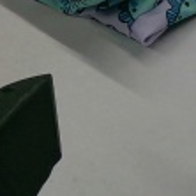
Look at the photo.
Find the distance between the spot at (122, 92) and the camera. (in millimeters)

183mm from the camera.

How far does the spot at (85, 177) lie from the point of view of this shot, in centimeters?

I'd estimate 16.1cm.

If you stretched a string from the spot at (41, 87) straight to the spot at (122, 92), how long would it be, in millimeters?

Roughly 98mm in a straight line.

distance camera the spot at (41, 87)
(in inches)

The spot at (41, 87) sits about 3.5in away.

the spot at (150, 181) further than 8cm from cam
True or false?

True.

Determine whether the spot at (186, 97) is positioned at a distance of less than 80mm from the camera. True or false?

False.

